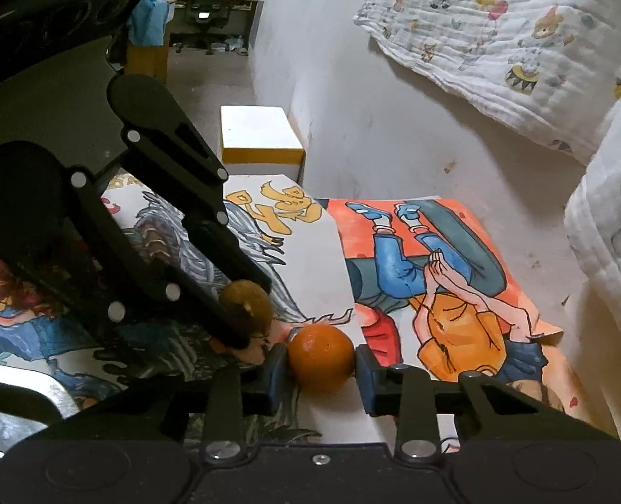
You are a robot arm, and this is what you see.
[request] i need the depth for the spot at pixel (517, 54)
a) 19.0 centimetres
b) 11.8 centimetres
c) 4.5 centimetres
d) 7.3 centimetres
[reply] a
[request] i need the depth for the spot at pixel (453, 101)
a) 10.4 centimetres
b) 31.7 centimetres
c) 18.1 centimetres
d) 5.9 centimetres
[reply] b
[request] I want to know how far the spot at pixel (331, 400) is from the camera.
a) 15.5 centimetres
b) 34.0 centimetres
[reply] a
